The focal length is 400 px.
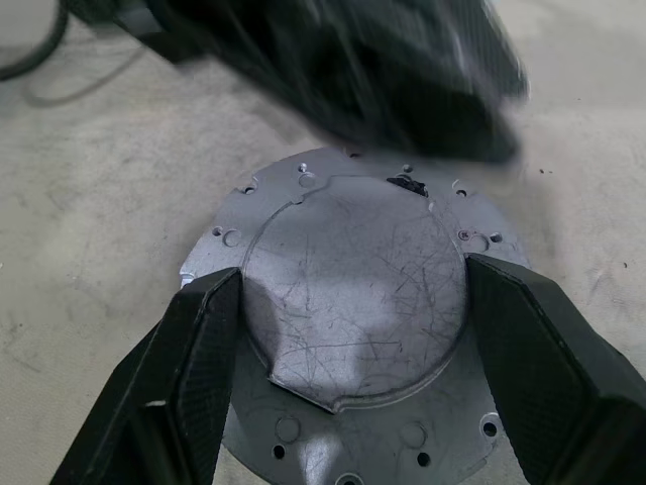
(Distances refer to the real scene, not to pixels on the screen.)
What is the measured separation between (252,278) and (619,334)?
107 millimetres

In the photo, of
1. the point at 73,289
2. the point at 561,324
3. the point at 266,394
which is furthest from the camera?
the point at 73,289

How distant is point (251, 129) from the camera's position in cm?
15.6

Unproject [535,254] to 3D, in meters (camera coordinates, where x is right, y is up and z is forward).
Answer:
(0.071, -0.004, 0.128)

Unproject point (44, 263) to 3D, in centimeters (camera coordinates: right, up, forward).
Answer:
(-9.3, -0.7, 13.4)

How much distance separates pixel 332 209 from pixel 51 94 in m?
0.144

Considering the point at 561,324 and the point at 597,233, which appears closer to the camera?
the point at 561,324

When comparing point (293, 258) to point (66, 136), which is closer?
point (293, 258)

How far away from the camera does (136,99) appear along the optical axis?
0.549 ft

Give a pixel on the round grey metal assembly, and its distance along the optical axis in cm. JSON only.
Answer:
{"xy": [353, 303], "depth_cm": 9.7}

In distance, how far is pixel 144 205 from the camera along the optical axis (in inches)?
5.61

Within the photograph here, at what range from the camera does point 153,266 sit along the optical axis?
13.1cm

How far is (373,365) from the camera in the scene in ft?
0.294

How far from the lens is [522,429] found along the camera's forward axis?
73mm

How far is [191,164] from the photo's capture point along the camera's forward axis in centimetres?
15.0

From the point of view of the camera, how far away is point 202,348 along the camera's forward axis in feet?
0.231

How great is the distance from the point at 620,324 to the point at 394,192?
7.8cm
